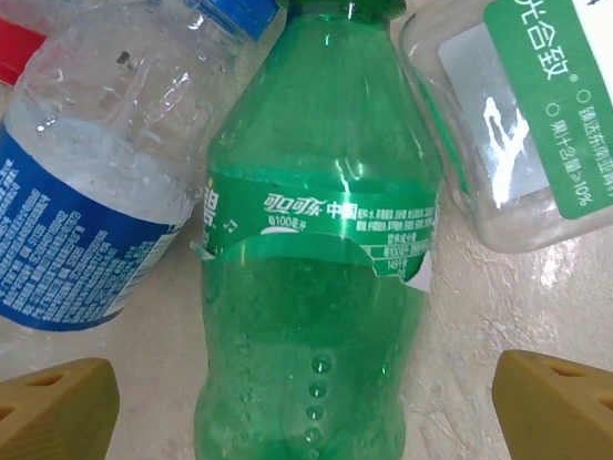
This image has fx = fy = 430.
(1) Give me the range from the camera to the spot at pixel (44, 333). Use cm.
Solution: Approximately 11.7 centimeters
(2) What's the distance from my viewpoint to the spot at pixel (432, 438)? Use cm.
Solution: Approximately 15.9 centimeters
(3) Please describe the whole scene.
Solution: Several plastic drink containers lie close together on a pale, shiny surface. A green one with a torn label is in the middle, with clear ones on either side. Two tan gripper fingers show at the lower corners.
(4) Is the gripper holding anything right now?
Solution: No, nothing.
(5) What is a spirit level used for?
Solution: It is used to check whether a surface is level or upright.
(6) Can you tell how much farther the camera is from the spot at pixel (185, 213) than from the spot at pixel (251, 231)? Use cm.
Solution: Approximately 3.5 centimeters
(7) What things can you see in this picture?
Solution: Plastic bottles, a clear container, a pale surface, gripper fingers.
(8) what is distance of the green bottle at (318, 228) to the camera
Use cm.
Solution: Approximately 8.9 centimeters
